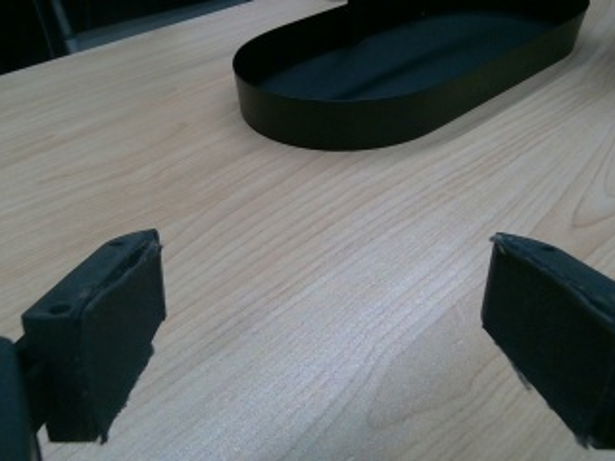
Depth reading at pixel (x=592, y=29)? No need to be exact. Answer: 356 mm.
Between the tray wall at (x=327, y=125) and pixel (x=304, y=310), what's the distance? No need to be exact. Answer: 115 mm
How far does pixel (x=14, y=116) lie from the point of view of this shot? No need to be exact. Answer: Depth: 311 mm.
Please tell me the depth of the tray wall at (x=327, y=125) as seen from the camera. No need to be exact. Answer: Roughly 233 mm.
